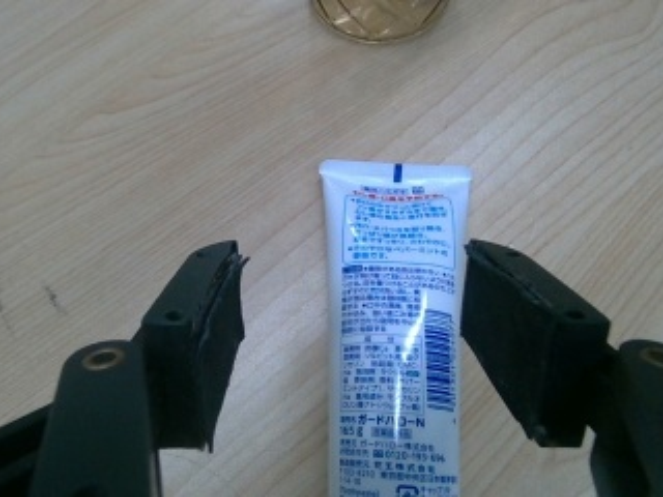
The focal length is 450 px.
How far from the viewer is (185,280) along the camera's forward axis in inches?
3.26

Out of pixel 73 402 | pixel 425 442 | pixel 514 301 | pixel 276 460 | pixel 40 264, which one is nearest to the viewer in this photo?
pixel 73 402

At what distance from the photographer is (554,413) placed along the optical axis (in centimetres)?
7.6

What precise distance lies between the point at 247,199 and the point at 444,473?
12.7 cm

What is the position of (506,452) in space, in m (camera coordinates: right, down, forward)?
(0.062, 0.073, 0.163)

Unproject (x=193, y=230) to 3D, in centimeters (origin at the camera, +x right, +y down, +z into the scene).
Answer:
(-5.9, -0.8, 19.0)

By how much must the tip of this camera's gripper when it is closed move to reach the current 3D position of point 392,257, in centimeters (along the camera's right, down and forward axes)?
(1.8, -0.4, 4.7)

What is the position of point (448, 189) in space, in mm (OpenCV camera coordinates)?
(47, -24, 183)

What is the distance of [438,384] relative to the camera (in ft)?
0.461

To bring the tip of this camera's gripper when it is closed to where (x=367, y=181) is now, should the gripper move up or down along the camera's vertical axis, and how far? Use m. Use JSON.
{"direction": "up", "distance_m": 0.035}

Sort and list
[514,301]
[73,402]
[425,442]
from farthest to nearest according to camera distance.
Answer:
[425,442], [514,301], [73,402]

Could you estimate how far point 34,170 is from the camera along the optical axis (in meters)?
0.200

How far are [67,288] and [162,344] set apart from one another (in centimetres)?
14.3

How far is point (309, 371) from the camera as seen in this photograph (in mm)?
173

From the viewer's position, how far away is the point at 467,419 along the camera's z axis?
167 millimetres

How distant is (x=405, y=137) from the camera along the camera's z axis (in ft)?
0.660

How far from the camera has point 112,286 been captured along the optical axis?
18.4 cm

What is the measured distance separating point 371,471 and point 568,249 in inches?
4.69

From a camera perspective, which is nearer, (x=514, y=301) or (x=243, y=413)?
(x=514, y=301)

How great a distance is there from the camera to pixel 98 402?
0.186 feet

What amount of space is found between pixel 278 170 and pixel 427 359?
10.3cm

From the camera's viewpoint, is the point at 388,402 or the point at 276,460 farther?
the point at 276,460

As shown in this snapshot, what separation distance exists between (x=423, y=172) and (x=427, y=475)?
0.369 ft

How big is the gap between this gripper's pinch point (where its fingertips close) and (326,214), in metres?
0.069

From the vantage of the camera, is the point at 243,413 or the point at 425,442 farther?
the point at 243,413

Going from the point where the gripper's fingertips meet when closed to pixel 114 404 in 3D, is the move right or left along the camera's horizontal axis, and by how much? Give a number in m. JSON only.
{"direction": "left", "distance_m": 0.031}

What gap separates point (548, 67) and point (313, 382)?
175mm
